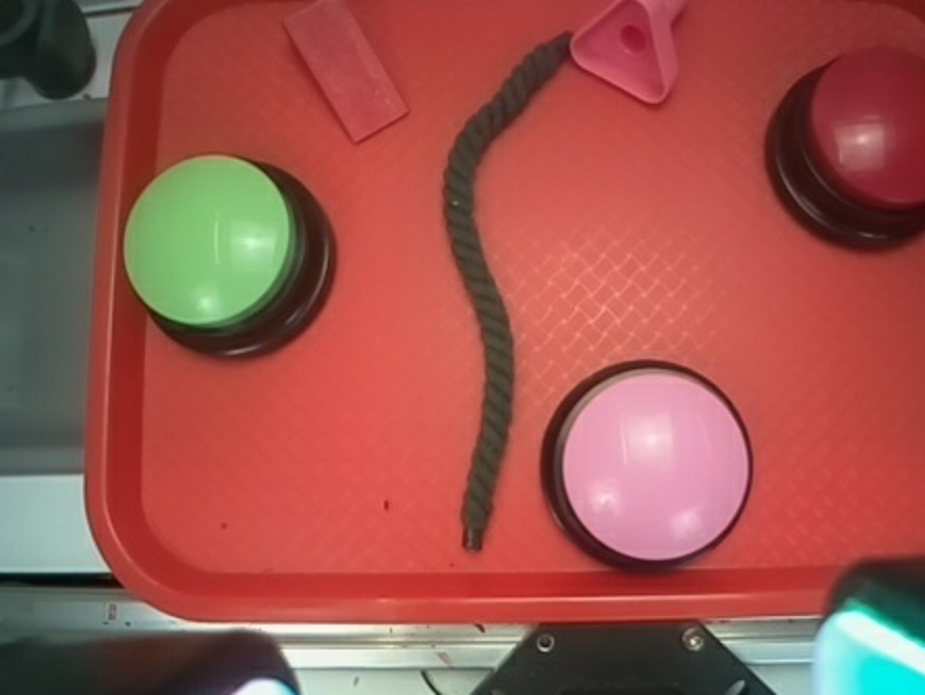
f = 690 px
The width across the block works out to 3.0 centimeters.
